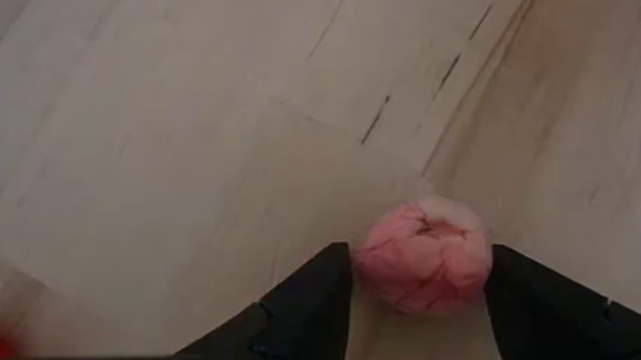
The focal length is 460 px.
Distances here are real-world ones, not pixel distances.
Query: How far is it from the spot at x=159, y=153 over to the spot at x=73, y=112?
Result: 2.4 cm.
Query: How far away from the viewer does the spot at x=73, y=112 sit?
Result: 12.0 cm.
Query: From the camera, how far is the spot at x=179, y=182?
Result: 11.5 cm.
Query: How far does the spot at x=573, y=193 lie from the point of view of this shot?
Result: 10.6 cm.
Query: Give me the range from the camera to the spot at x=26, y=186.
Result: 11.8 cm.
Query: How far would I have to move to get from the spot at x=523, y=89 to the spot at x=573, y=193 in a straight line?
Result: 2.8 cm.
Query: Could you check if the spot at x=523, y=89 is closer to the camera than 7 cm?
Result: No.
